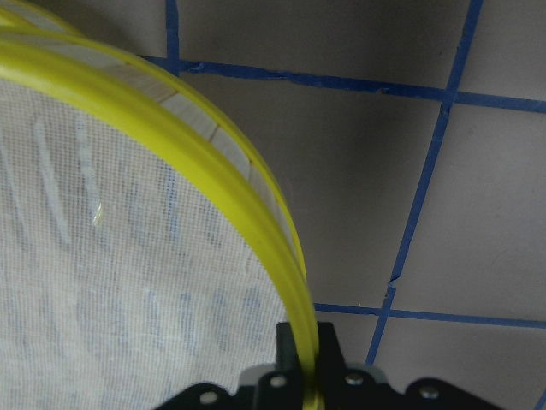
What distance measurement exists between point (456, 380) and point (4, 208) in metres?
0.518

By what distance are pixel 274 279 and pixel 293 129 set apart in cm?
25.5

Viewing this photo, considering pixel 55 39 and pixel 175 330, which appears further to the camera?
pixel 175 330

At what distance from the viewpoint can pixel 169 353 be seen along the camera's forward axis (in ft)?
0.543

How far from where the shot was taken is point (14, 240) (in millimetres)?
144

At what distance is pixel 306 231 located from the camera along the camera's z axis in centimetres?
39.6

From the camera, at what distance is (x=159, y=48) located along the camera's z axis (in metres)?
0.323

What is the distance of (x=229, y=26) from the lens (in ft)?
1.035

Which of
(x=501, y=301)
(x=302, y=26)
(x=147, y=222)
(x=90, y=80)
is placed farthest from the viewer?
(x=501, y=301)

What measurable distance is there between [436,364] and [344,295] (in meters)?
0.156

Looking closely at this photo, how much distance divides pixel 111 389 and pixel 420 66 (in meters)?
0.314

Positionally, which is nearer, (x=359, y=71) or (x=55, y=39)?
(x=55, y=39)

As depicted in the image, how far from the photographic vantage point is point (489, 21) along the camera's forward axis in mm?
313

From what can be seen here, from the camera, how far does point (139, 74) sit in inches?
4.73

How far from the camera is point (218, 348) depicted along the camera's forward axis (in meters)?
0.164

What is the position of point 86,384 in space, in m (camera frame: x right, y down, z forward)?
(-0.080, 0.078, 0.172)

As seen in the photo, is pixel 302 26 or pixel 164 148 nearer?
pixel 164 148

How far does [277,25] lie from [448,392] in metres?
0.288

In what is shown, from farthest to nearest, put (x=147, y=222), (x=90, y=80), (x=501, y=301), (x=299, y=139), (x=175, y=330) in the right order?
(x=501, y=301) > (x=299, y=139) > (x=175, y=330) > (x=147, y=222) > (x=90, y=80)

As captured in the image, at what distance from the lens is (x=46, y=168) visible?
0.132m

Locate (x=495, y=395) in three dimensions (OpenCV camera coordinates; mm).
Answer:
(280, 240, 499)

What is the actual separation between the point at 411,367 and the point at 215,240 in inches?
16.68

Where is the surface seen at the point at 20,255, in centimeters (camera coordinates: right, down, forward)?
(-9.3, 1.9, 14.7)
